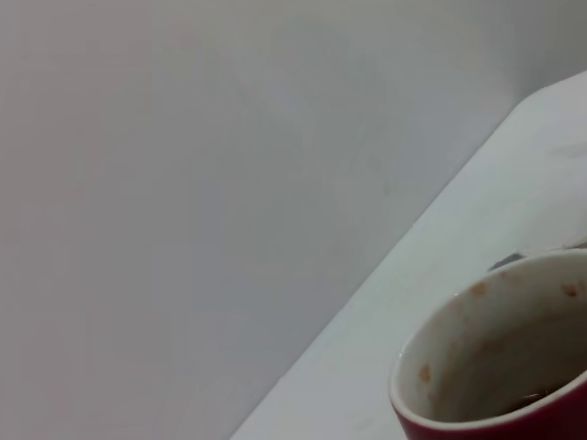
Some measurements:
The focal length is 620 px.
(1) Need the farther of the spot at (27, 209) and the spot at (475, 223) from the camera.
Solution: I think the spot at (475, 223).
(2) Which of these two is further from the camera: the spot at (185, 106), the spot at (424, 46)?
Solution: The spot at (424, 46) lies farther out.
(3) closer to camera: the spot at (386, 268) or the spot at (482, 151)?
Solution: Closer: the spot at (386, 268)
(4) Tell me how far into the scene the spot at (341, 164) sits, measured from the camera. Roughly is fine.
Solution: It's about 0.55 m away.
(5) how far apart the spot at (424, 46) and the spot at (386, 268)
Roughly is fine.
Solution: Looks like 0.23 m.
(6) What is the Euclidean distance between the spot at (27, 209) and the spot at (341, 164)? Roughly is fine.
Solution: Looks like 0.27 m.
